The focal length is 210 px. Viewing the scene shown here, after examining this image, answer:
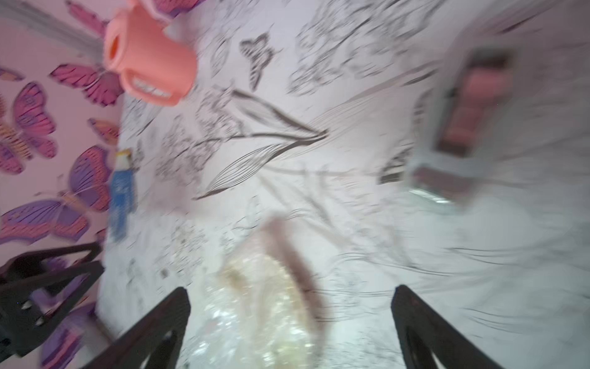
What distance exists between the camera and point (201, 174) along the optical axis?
37.2 cm

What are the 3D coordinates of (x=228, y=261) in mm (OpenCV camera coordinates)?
(-101, 108, 315)

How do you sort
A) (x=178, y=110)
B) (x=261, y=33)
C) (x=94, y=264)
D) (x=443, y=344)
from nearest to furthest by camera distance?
1. (x=443, y=344)
2. (x=94, y=264)
3. (x=261, y=33)
4. (x=178, y=110)

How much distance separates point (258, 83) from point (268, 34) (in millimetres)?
71

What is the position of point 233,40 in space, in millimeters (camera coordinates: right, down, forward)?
(-107, -234, 357)

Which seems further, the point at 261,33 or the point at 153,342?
the point at 261,33

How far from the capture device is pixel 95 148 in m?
0.614

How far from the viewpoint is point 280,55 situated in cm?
29.8

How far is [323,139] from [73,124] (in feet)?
2.440

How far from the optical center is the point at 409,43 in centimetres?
21.0

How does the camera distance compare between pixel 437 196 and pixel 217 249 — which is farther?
pixel 217 249

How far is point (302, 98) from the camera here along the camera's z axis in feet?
0.891

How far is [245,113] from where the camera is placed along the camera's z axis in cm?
32.6

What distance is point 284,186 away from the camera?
0.275m

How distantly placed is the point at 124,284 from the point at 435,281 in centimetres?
63.5

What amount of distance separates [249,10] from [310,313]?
0.430 m

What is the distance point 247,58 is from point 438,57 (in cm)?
26.5

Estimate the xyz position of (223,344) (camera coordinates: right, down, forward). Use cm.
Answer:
(-10.4, 21.5, 30.4)

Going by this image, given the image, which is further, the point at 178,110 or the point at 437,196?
the point at 178,110

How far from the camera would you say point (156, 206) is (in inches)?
17.61

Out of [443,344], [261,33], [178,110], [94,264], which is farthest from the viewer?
[178,110]

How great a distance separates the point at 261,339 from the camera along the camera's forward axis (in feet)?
0.867

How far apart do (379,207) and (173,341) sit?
189 mm
